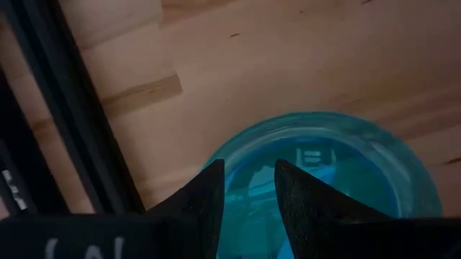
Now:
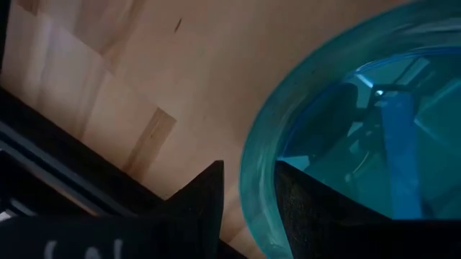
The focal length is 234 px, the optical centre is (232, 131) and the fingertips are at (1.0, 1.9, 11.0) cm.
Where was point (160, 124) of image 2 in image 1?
[167, 87]
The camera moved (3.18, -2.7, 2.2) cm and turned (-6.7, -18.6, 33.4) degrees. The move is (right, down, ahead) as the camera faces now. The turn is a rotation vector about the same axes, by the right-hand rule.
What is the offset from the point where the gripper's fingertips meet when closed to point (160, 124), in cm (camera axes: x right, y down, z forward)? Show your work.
Match in image 1: (167, 87)
Lens distortion: small
With the camera's turn undone = (167, 87) rotated by (6.7, 18.6, -33.4) degrees = (219, 83)
Parallax in x = 219 − 160 = 59 px
Pixels from centre = 219 − 232 = -13 px
Depth = (focal length × move right − pixels from centre × move ahead) / parallax = (234 × 3.18 − (-13) × 2.2) / 59 = (744.12 − (-28.6)) / 59 = 772.72 / 59 = 13.1 cm
Right of the camera = (x − centre x) × depth / focal length = (160 − 232) × 13.1 / 234 = -4.0 cm
Down from the camera = (y − centre y) × depth / focal length = (124 − 131) × 13.1 / 234 = -0.4 cm
Offset = (right, down, depth) − fingertips = (-4.0, -0.4, 13.1) − (1.0, 1.9, 11.0) = (-5.0, -2.3, 2.1) cm
Is that point where the fingertips would close? no
